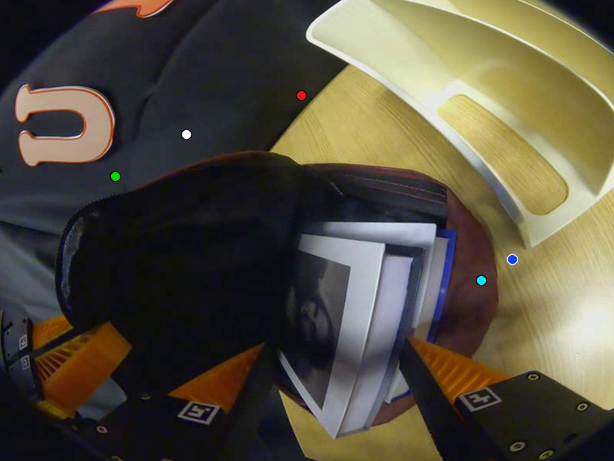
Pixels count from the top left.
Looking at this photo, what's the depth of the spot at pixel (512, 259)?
156 mm

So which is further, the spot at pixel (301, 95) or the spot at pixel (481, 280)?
the spot at pixel (301, 95)

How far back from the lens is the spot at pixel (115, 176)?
439 mm

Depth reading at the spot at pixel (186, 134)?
436 mm

